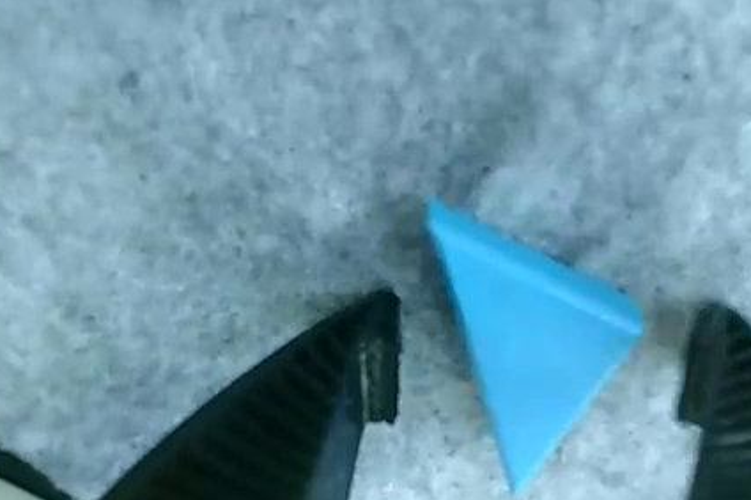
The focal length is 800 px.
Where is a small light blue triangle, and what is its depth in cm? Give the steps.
Pixel: (546, 327)
Edges: (470, 348), (627, 299)
Size in the image = sqrt((627 - 470)^2 + (348 - 299)^2) = 164 px
Physical size ≈ 2.3 cm
Distance from the camera = focal length * physical size / size in the image = 800 * 2.3 / 164 = 11.2 cm
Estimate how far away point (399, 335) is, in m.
0.11
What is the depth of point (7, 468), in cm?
12.2
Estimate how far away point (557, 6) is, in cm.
9.8
